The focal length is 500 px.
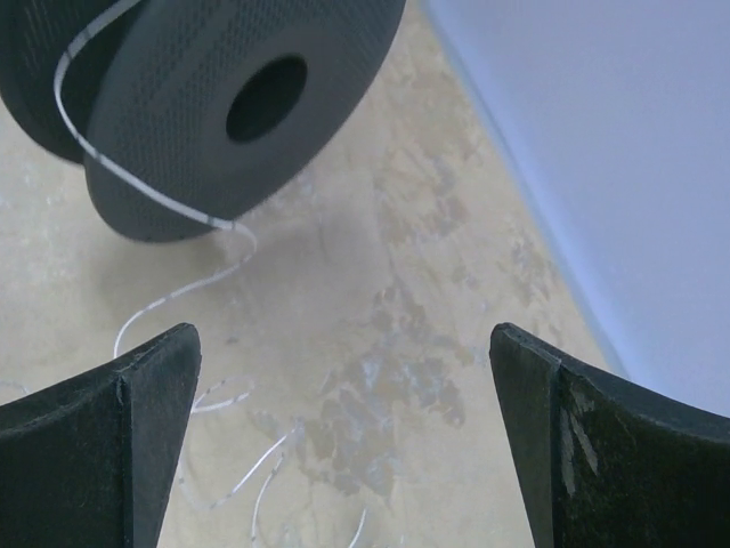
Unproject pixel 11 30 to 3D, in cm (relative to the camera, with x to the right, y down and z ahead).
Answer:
(-13.4, -9.2, 18.3)

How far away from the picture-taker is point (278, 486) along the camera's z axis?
1.079 feet

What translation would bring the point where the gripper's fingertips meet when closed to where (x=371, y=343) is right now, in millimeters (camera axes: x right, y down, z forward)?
(11, 37, 245)

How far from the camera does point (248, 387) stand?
344mm

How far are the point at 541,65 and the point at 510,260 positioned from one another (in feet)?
0.67

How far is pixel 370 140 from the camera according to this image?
46.9cm

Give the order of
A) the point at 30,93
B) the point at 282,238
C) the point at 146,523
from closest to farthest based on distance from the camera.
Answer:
the point at 146,523 → the point at 30,93 → the point at 282,238

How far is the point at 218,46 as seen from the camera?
0.19 m

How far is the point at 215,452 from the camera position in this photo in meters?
0.32

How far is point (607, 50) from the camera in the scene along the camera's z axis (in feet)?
1.49

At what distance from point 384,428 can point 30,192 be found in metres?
0.30

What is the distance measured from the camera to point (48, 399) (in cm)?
8.7

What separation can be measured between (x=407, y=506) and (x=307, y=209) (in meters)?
0.24

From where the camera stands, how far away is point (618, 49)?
0.45 meters

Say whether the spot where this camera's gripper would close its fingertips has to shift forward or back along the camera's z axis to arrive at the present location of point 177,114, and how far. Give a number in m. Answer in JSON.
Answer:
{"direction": "forward", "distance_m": 0.050}

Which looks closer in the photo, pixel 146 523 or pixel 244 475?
pixel 146 523

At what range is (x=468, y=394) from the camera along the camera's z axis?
16.26 inches

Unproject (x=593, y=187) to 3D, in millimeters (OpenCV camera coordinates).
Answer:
(227, -86, 500)

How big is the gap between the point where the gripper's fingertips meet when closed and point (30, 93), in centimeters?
17.2

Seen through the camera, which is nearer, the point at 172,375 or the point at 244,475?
the point at 172,375

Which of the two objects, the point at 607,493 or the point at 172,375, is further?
the point at 172,375

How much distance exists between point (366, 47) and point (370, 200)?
7.36 inches

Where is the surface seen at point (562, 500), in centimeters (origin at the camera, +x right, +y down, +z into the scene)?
(4.0, 4.6, 10.1)

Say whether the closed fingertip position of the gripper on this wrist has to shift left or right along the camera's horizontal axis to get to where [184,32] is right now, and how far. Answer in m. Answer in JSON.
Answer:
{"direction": "left", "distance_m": 0.058}

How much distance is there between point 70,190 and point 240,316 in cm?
14.9

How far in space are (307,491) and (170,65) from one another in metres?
0.28

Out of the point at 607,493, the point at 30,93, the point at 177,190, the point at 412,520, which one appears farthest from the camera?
the point at 412,520
